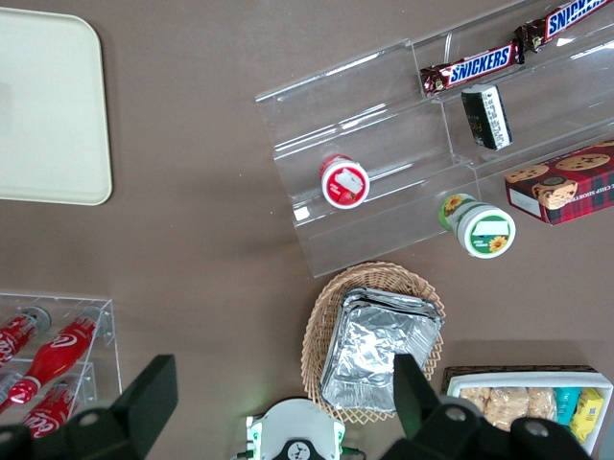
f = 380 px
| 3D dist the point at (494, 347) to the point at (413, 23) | 0.555 metres. |
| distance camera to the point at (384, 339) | 0.572 metres. |
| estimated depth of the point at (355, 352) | 0.574 metres. |
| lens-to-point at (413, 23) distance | 0.518 metres. |
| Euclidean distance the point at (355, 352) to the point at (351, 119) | 0.346 metres. |
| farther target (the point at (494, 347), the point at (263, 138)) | The point at (494, 347). |
